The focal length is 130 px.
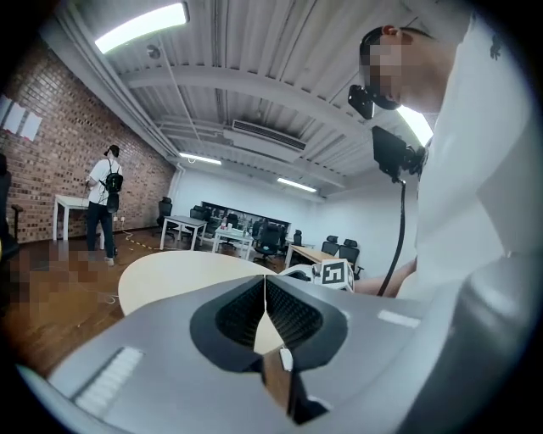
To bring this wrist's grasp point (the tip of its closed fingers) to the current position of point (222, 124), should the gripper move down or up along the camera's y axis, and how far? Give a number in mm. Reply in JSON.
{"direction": "up", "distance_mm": 1621}

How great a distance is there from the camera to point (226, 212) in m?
3.50

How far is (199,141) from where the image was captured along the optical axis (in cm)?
213.0

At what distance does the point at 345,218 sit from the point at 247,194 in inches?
100.93

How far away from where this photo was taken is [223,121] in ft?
5.91

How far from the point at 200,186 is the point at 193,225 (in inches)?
63.88

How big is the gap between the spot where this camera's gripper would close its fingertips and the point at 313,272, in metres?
0.20

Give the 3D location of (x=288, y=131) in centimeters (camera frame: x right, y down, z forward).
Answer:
(30.1, -135.7, 182.1)

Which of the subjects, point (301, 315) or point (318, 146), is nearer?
point (301, 315)

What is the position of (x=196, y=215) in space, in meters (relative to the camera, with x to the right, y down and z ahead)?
(-2.008, -0.027, 3.279)

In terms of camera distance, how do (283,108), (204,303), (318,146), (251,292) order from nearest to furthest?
(204,303), (251,292), (283,108), (318,146)

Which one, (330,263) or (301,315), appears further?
(330,263)

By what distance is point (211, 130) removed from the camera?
5.951 feet

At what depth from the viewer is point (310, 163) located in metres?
2.47

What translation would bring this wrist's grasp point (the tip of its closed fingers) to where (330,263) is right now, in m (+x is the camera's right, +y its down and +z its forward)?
(0.115, 0.040, 0.125)

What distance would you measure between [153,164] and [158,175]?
358 millimetres

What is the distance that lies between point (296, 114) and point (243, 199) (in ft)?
8.27

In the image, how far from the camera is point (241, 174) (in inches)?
128.82

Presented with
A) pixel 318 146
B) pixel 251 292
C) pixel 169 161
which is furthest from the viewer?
pixel 169 161

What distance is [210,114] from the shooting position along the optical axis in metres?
1.63

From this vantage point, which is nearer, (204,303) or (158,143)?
(204,303)

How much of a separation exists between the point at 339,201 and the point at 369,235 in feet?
3.69

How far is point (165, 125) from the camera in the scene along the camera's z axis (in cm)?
167.8

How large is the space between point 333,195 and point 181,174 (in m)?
4.24

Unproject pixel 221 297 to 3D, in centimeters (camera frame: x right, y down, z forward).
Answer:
(-3.0, 5.0, 6.9)

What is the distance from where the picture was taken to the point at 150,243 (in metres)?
2.02

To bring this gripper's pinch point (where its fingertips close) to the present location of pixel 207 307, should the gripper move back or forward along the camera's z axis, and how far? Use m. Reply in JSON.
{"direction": "back", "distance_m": 0.052}
